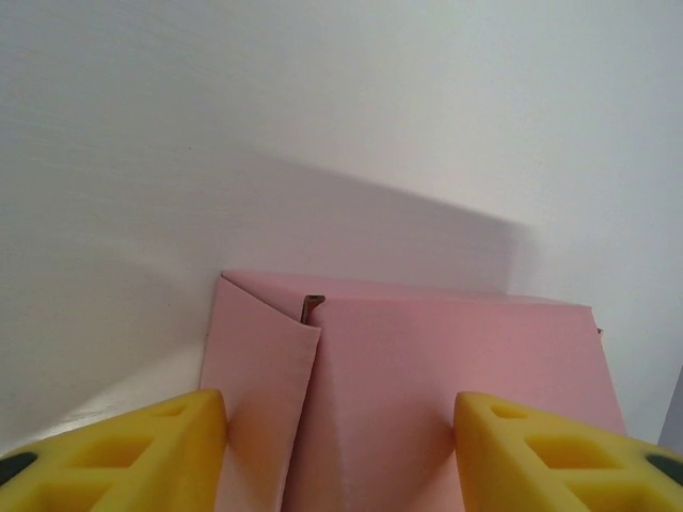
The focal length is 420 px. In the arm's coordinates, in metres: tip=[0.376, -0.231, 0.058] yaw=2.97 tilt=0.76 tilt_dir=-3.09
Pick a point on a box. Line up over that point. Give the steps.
Box: at (427, 385)
Where the gripper would land: (346, 411)
Error right in the picture ≈ 0.013 m
Error up in the picture ≈ 0.006 m
Picture right, in the arm's axes = (cos(yaw), sin(yaw)) = (cos(2.97), sin(2.97)) = (-0.985, 0.171)
Picture up, in the arm's axes = (-sin(yaw), cos(yaw)) = (-0.171, -0.985)
Move = error right × picture right + error up × picture up = 0.013 × (-0.985, 0.171) + 0.006 × (-0.171, -0.985) = (-0.014, -0.004) m
Target = tip + move = (0.376, -0.231) + (-0.014, -0.004) = (0.362, -0.235) m
Length of the move = √((-0.014)² + (-0.004)²) = 0.015 m
Lined up to begin with (within 0.02 m)? 0.015 < 0.02, so yes
